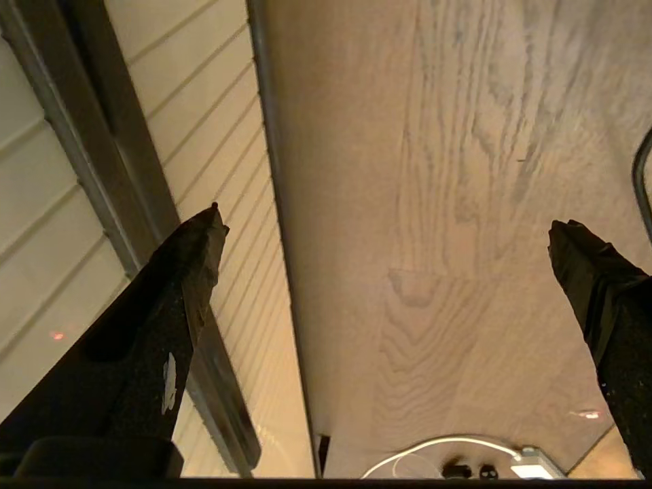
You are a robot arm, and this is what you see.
Operator: What depth would a depth sensor at the camera report for the point at (432, 252)?
Options: 49.4 cm | 25.4 cm | 96.1 cm
Robot: 49.4 cm
Operator: What depth would a depth sensor at the camera report for the point at (225, 411)?
Options: 24.6 cm | 12.3 cm | 6.2 cm | 3.1 cm
Robot: 24.6 cm
Operator: What depth would a depth sensor at the camera report for the point at (325, 204)?
Options: 47.7 cm | 101.4 cm
Robot: 47.7 cm
